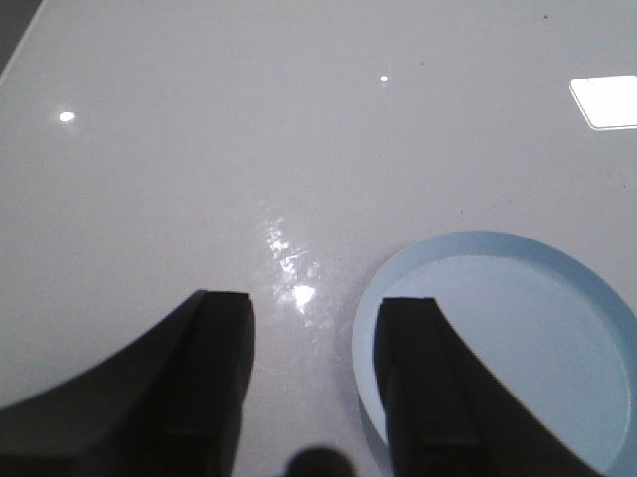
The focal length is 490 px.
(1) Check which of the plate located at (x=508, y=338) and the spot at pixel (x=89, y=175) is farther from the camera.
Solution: The spot at pixel (x=89, y=175)
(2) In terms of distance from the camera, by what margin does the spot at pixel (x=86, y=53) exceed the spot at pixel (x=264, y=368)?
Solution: Approx. 0.244 meters
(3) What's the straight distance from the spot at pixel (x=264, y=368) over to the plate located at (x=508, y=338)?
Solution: Approx. 0.167 meters
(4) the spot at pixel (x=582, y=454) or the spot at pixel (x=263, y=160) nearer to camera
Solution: The spot at pixel (x=582, y=454)
